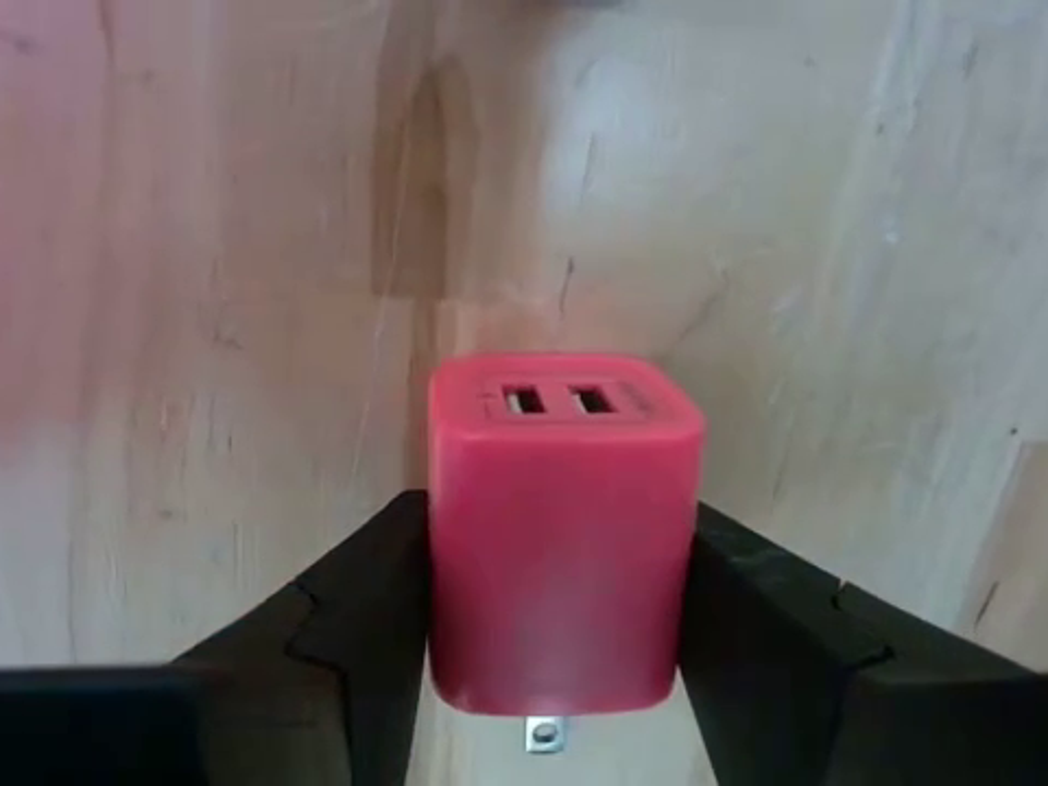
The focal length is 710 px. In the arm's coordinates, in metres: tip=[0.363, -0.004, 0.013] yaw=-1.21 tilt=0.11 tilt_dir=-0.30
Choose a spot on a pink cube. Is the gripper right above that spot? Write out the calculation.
Pink cube: at (566, 544)
Going straight down, the gripper lands at: (546, 522)
Gap right in the picture ≈ -0.001 m
Gap up in the picture ≈ 0.008 m (measured parallel to the ground, though from here the point appears below the landing spot)
Picture right, in the arm's axes = (cos(yaw), sin(yaw)) = (cos(-1.21), sin(-1.21)) = (0.353, -0.936)
Picture up, in the arm's axes = (-sin(yaw), cos(yaw)) = (0.936, 0.353)
Move = gap right · picture right + gap up · picture up = -0.001 · (0.353, -0.936) + 0.008 · (0.936, 0.353) = (0.007, 0.004) m
New position = tip + move = (0.363, -0.004) + (0.007, 0.004) = (0.370, 0.000) m
Distance to move = √(0.007² + 0.004²) = 0.008 m
Lined up (within 0.02 m)? 0.008 < 0.02, so yes
